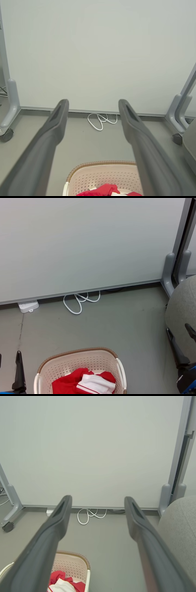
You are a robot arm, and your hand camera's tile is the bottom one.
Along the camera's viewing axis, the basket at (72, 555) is 49.6 centimetres out.
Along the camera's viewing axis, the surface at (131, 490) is 75.7 centimetres out.
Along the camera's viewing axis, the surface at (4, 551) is 71.1 centimetres out.
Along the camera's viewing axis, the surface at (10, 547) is 73.6 centimetres out.
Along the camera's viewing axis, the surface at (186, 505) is 39.5 centimetres out.
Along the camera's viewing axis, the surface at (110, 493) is 78.7 centimetres out.
